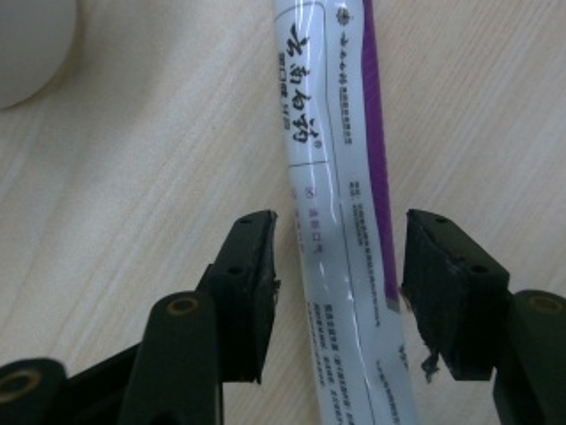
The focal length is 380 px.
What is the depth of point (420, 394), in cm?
14.5
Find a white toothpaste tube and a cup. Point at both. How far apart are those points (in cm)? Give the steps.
White toothpaste tube: pixel (326, 46), depth: about 10.4 cm
Cup: pixel (4, 39), depth: about 9.8 cm
Offset across the image: about 8.3 cm
Depth offset = 10.4 - 9.8 = 0.6 cm
Straight-line distance = sqrt(offset across the image^2 + depth offset^2) = sqrt(8.3^2 + 0.6^2) = 8.3 cm
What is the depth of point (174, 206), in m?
0.134
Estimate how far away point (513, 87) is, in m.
0.137
